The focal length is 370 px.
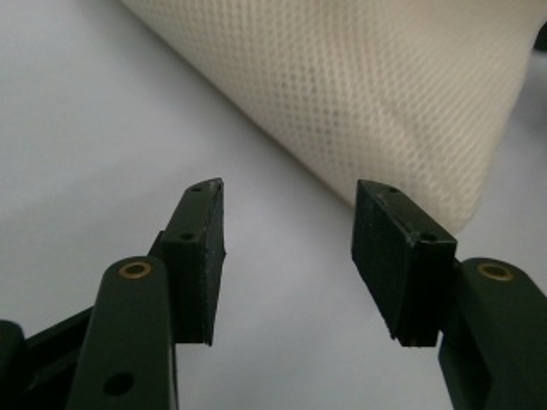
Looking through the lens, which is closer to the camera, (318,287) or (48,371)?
(48,371)

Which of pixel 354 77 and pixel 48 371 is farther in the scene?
pixel 354 77

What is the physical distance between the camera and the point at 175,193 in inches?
6.56

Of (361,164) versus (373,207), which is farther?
(361,164)

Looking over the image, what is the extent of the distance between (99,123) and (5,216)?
5.6 centimetres

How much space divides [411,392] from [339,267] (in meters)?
0.065

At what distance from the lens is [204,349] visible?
14.7cm

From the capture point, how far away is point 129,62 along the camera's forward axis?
18.3 centimetres

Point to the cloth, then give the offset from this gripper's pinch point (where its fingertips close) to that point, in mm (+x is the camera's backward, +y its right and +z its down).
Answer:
(368, 84), offset (-47, 37, -59)

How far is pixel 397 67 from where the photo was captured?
0.163m

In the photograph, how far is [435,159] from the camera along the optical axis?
0.161m

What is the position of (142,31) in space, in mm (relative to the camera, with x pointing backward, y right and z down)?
(-193, -70, -92)

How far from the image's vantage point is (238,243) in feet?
0.553

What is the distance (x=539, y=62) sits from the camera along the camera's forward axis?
0.323 metres

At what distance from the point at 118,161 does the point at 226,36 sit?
0.244ft

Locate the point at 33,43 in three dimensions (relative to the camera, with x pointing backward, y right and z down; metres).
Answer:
(-0.169, -0.114, -0.077)

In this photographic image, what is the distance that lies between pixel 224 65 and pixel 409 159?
0.094 meters

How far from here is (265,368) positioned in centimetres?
15.3
